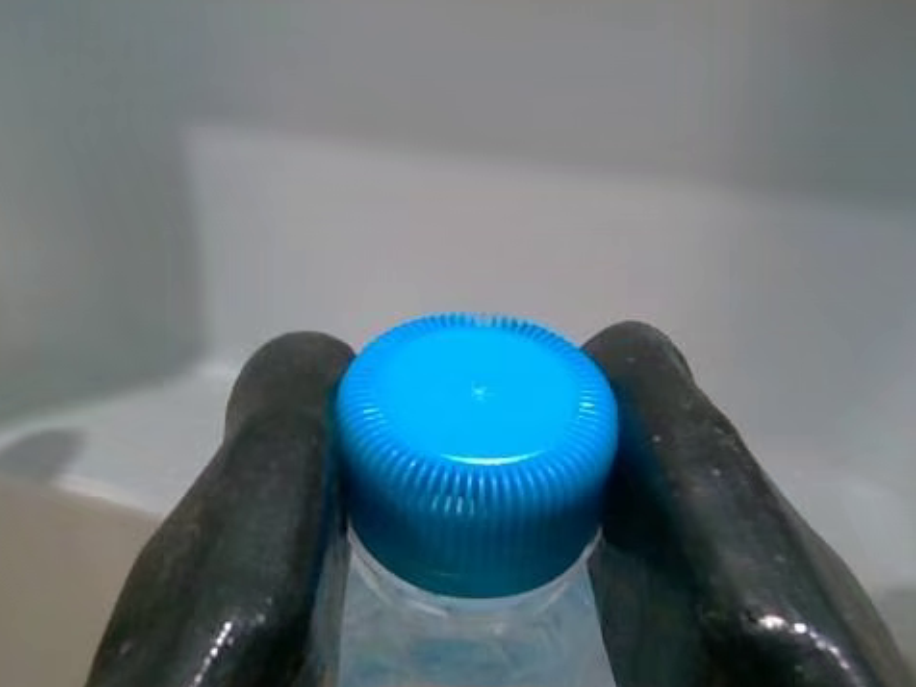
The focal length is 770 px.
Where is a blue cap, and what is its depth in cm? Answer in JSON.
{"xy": [476, 420], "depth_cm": 7.5}
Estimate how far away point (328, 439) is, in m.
0.07
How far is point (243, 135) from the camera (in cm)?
22.5
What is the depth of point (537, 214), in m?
0.21
